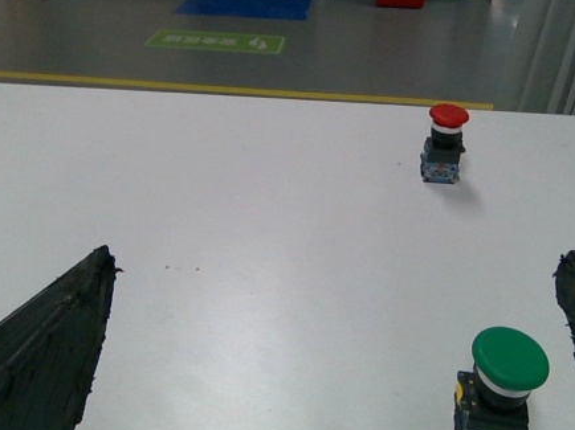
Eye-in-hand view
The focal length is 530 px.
For avoiding the red button near (444,142), which lateral direction is correct for the gripper?
a. left
b. right
-> a
In the image, to move the green button near (504,390) to the red button near (444,142), is the direction down or up?
a. down
b. up
-> b
Sideways direction to move the gripper toward the green button near (504,390)?
a. left
b. right
-> b
To be at the red button near (444,142), must the green button near (504,390) go farther from the camera or closer to it?
a. farther
b. closer
-> a
